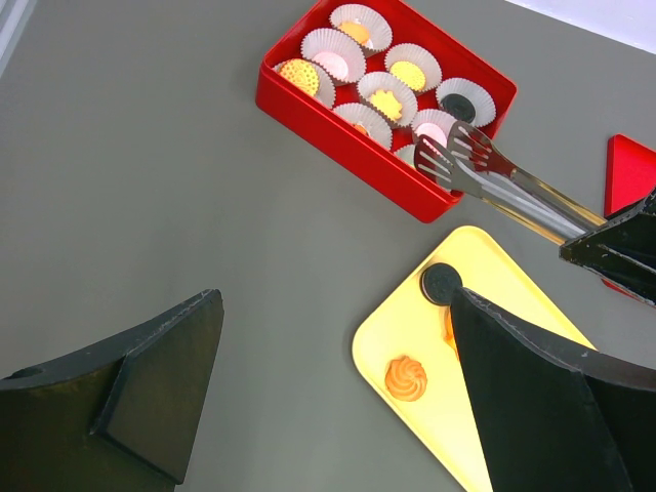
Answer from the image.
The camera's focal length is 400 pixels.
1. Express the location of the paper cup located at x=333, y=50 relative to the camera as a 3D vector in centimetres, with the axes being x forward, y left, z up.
(47.9, 0.0, 23.5)
